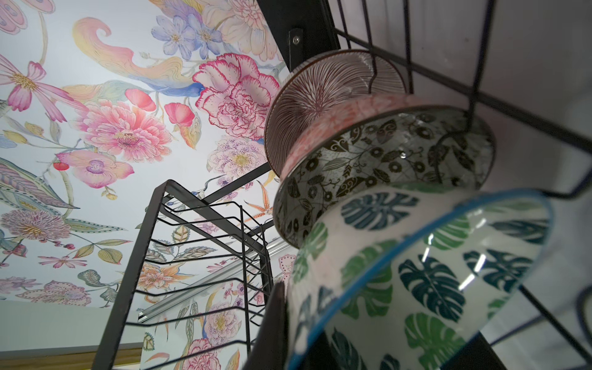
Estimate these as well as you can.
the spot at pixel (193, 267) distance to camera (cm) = 68
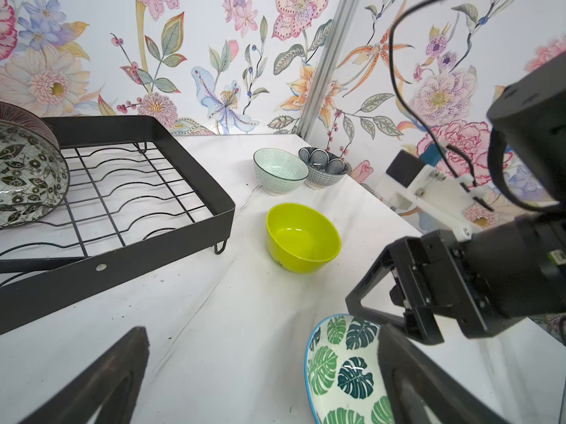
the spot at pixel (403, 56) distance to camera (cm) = 58
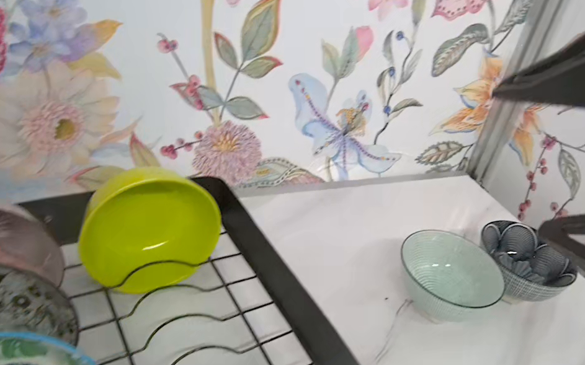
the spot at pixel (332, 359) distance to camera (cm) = 31
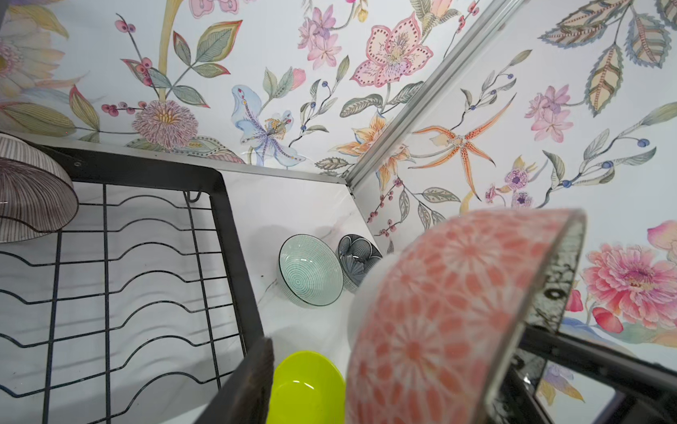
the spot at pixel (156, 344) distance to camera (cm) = 29
